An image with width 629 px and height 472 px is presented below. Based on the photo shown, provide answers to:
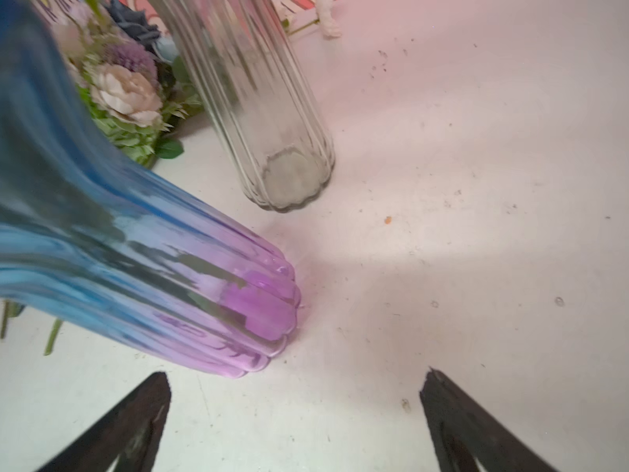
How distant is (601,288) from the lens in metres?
0.192

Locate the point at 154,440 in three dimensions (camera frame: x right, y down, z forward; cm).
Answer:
(-5.0, 6.0, 8.0)

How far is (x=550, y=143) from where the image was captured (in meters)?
0.242

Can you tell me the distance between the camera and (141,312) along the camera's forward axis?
118 millimetres

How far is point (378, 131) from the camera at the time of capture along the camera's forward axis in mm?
292

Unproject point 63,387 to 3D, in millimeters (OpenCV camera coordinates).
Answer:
(-260, 147, 254)

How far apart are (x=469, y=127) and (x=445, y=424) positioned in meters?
0.262

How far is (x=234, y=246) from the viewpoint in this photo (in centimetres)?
15.3

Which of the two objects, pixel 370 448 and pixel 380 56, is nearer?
pixel 370 448

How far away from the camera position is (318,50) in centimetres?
37.8

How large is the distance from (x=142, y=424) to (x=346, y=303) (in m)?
0.170

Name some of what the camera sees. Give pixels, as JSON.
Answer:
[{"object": "clear vase", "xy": [260, 122]}]

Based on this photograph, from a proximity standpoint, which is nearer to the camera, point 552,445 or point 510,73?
point 552,445

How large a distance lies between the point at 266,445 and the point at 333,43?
0.446m

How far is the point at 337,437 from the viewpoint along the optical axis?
18.8 cm

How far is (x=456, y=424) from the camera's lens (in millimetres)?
80

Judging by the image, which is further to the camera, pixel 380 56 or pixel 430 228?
pixel 380 56

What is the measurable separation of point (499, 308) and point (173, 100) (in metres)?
0.404
